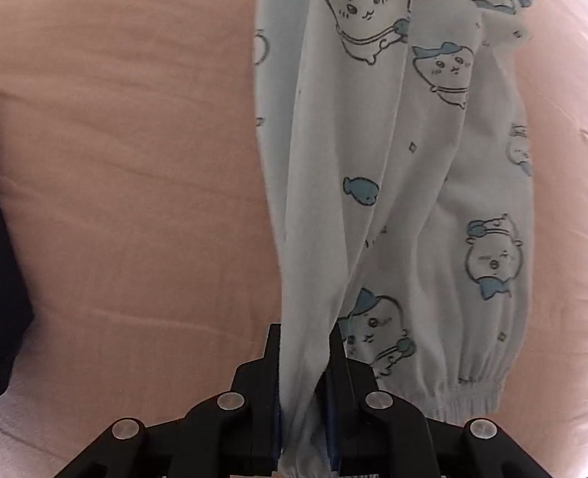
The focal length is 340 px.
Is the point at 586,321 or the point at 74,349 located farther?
the point at 586,321

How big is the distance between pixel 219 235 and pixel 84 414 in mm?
118

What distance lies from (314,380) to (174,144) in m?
0.131

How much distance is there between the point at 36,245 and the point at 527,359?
0.310 m

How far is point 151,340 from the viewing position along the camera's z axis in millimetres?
149

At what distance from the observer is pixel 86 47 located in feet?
0.496

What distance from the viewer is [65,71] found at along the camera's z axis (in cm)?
14.7

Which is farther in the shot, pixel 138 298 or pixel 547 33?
pixel 547 33

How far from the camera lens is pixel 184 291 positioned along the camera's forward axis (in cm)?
15.5

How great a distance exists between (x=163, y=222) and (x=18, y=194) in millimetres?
86

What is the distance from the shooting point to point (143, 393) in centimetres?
14.3

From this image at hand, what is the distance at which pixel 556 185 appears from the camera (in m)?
0.214

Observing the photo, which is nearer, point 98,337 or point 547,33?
point 98,337

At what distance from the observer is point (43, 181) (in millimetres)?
140

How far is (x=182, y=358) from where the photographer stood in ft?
0.493

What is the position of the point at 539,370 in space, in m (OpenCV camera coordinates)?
(0.182, 0.097, 0.192)

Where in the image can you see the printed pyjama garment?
(374, 98)

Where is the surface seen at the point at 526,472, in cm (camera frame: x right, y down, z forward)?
(4.7, 4.7, 4.5)
